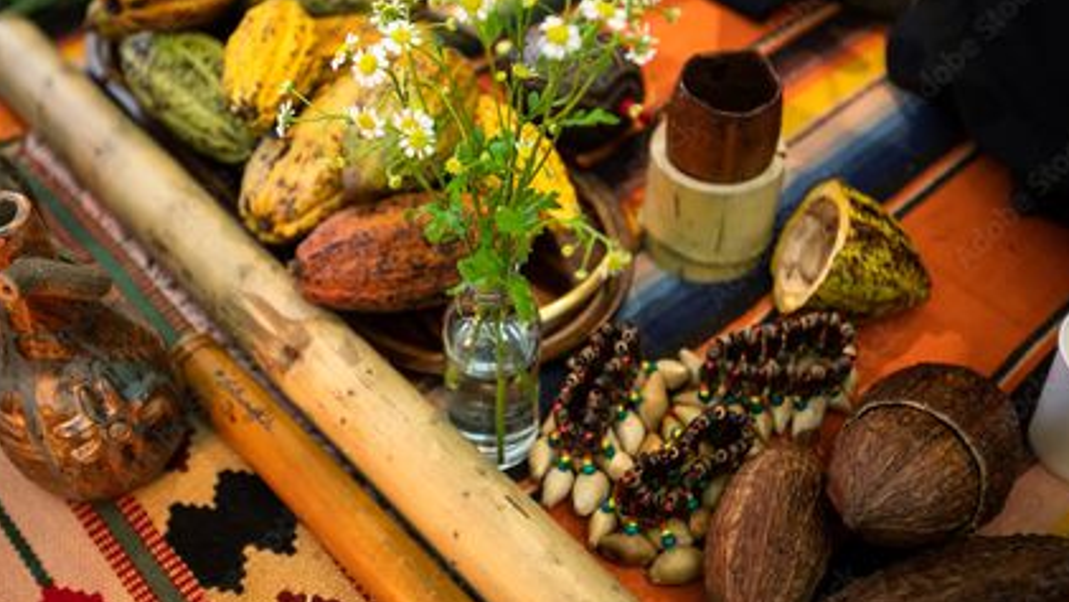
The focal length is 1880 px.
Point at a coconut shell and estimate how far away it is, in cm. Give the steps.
Position in the image: (925, 455)
Edge pixels: (841, 516), (1006, 400)
Apparent size = sqrt((1006 - 841)^2 + (516 - 400)^2) = 202 px
True size: about 13.2 cm
Depth = focal length * true size / apparent size = 1880 * 13.2 / 202 = 122.9 cm
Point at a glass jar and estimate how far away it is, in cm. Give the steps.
Position in the image: (493, 374)
Edge pixels: (481, 290), (506, 468)
Apparent size = sqrt((506 - 481)^2 + (468 - 290)^2) = 180 px
True size: about 12.3 cm
Depth = focal length * true size / apparent size = 1880 * 12.3 / 180 = 128.5 cm
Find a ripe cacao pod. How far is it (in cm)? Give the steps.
Position in the image: (377, 260)
Edge pixels: (298, 265), (463, 252)
Apparent size = sqrt((463 - 298)^2 + (265 - 252)^2) = 166 px
True size: about 11.8 cm
Depth = focal length * true size / apparent size = 1880 * 11.8 / 166 = 133.6 cm
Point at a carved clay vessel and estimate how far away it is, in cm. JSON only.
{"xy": [67, 361], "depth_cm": 127.0}
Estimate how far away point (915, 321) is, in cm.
144.4
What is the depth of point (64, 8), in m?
1.763
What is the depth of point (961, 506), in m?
1.215
